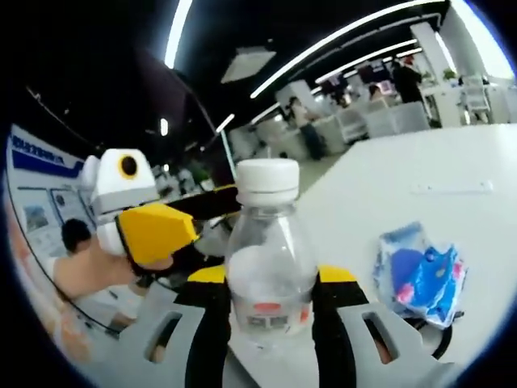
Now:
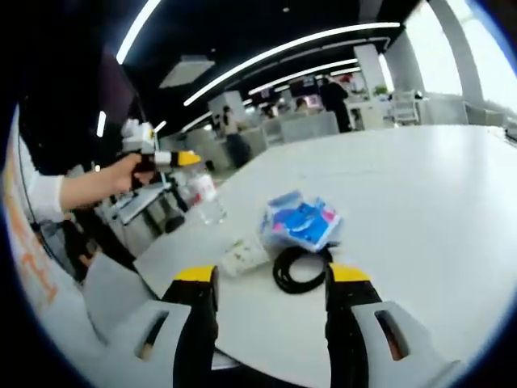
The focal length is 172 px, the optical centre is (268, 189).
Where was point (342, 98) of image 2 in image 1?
[417, 84]
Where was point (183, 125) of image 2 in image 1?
[252, 117]
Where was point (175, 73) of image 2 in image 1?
[235, 66]
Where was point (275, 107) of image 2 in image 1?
[347, 96]
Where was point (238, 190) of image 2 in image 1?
[333, 203]
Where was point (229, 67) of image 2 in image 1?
[290, 57]
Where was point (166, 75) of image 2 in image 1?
[225, 70]
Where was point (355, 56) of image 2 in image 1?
[413, 36]
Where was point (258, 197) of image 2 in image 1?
[363, 220]
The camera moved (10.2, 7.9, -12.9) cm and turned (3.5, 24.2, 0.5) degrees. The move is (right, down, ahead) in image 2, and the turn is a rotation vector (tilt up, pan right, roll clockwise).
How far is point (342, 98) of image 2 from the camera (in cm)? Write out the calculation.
In image 1: (417, 84)
Lens distortion: too large to triangulate
Depth ~ 229.6 cm
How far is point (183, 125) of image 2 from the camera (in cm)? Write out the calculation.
In image 1: (252, 117)
Lens distortion: too large to triangulate
Depth ~ 431.6 cm
